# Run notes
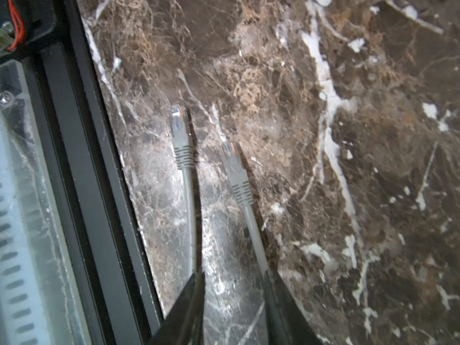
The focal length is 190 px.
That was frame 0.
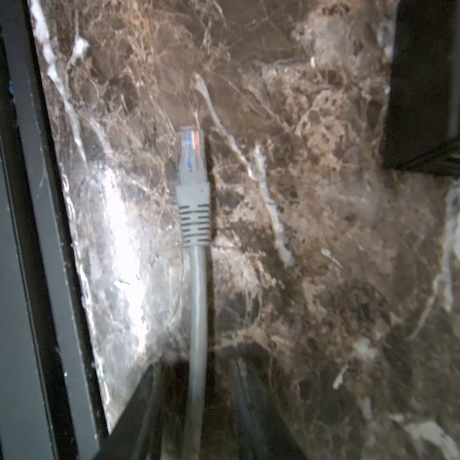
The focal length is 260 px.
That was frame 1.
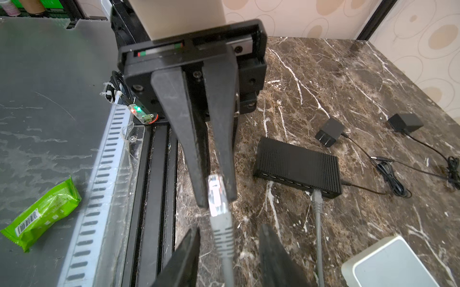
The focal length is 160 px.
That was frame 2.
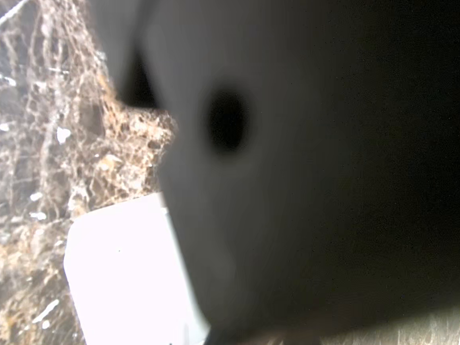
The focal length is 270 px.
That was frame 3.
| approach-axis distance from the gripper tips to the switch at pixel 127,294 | 1.2 cm |
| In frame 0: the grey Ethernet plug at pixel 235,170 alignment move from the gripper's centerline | 0.2 cm right / 2.9 cm up |
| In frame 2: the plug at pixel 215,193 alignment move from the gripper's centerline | 0.7 cm left / 1.9 cm up |
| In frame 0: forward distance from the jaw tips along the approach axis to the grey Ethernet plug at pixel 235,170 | 5.5 cm |
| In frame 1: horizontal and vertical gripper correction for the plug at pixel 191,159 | 0.2 cm left / 6.5 cm up |
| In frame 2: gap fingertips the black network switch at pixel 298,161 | 22.0 cm |
